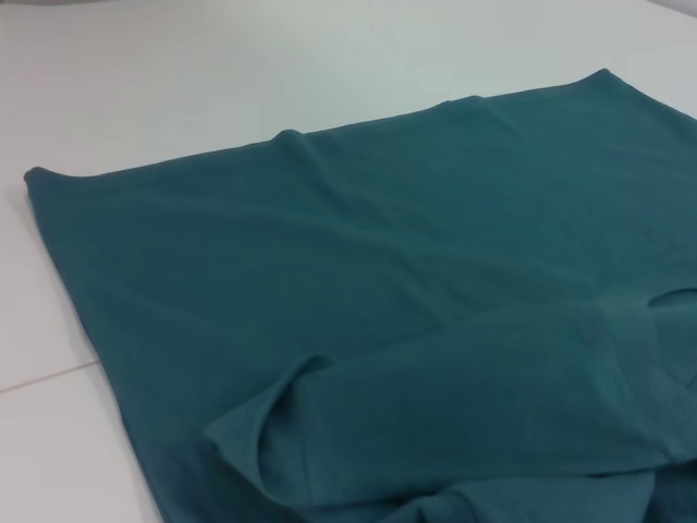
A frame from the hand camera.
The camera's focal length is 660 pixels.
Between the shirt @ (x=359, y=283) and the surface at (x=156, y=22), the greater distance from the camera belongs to the surface at (x=156, y=22).
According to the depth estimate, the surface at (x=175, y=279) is 35.8 centimetres from the camera.
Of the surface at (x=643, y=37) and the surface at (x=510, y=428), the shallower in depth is the surface at (x=510, y=428).
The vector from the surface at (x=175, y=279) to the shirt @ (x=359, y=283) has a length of 10.0 centimetres.
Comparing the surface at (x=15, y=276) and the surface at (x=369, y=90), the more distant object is the surface at (x=369, y=90).
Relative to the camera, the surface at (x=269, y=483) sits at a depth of 26.0 centimetres.
